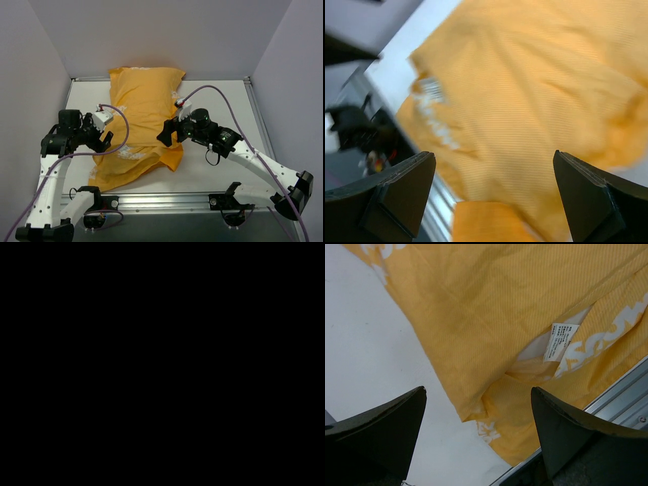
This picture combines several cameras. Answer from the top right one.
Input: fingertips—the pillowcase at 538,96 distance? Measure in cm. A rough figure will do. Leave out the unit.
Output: 9
